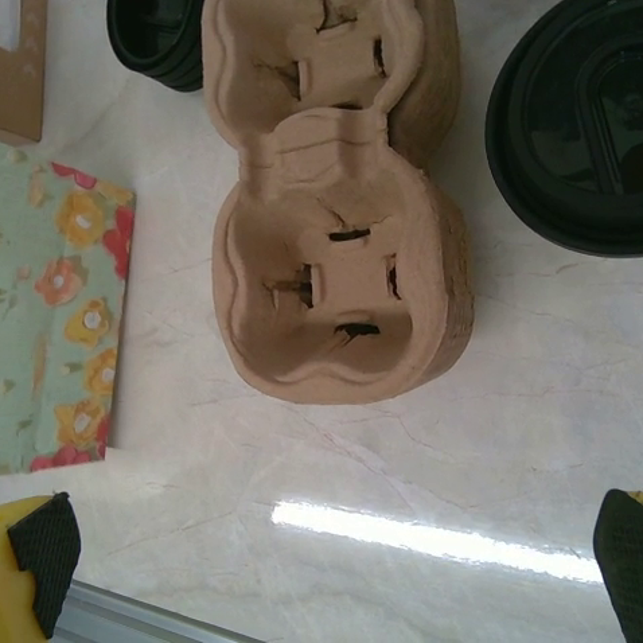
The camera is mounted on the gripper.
From the gripper's point of view, is the brown cup carrier at 343,300 at most 1 cm off center from its aim line? -> no
Tell me: right or left, which direction moves the gripper away from the round black lid at 624,121? -> left
gripper needs to back off from the round black lid at 624,121 — up or down in the frame? -> down
Seen from the camera, does the brown cup carrier at 343,300 appear farther or closer than the round black lid at 624,121? -> farther
